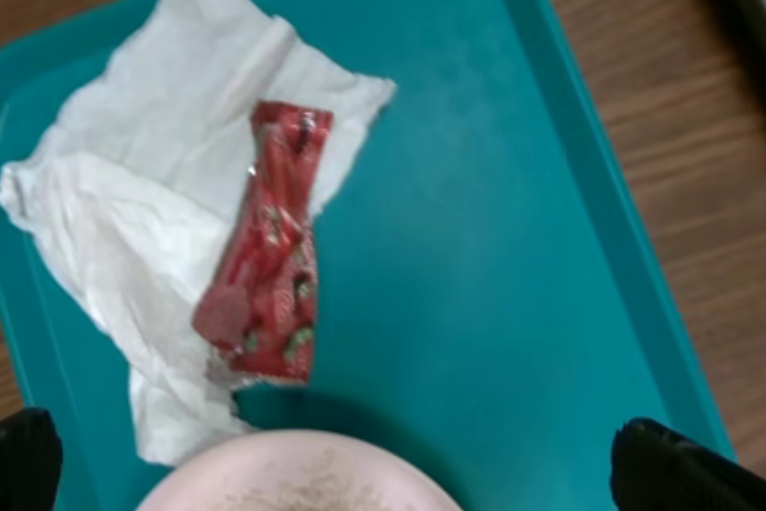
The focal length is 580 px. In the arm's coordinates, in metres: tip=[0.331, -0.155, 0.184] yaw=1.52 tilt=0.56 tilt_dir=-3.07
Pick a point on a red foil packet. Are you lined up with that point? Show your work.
Red foil packet: at (256, 313)
Spot straight below the gripper: (367, 344)
Error right in the image ≈ -0.044 m
Error up in the image ≈ 0.016 m
Image right, in the arm's axes = (cos(yaw), sin(yaw)) = (cos(1.52), sin(1.52)) = (0.051, 0.999)
Image up, in the arm's axes = (-sin(yaw), cos(yaw)) = (-0.999, 0.051)
Move = error right · image right + error up · image up = -0.044 · (0.051, 0.999) + 0.016 · (-0.999, 0.051) = (-0.018, -0.043) m
Target = tip + move = (0.331, -0.155) + (-0.018, -0.043) = (0.313, -0.198) m
Distance to move = √((-0.018)² + (-0.043)²) = 0.047 m
Lined up (within 0.02 m)? 0.047 ≥ 0.02, so no
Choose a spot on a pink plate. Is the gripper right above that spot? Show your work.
Pink plate: at (275, 476)
Spot straight below the gripper: (367, 344)
Error right in the image ≈ -0.043 m
Error up in the image ≈ -0.062 m
Image right, in the arm's axes = (cos(yaw), sin(yaw)) = (cos(1.52), sin(1.52)) = (0.051, 0.999)
Image up, in the arm's axes = (-sin(yaw), cos(yaw)) = (-0.999, 0.051)
Move = error right · image right + error up · image up = -0.043 · (0.051, 0.999) + (-0.062) · (-0.999, 0.051) = (0.060, -0.046) m
Target = tip + move = (0.331, -0.155) + (0.060, -0.046) = (0.391, -0.201) m
Distance to move = √(0.060² + (-0.046)²) = 0.076 m
Lined up (within 0.02 m)? 0.076 ≥ 0.02, so no
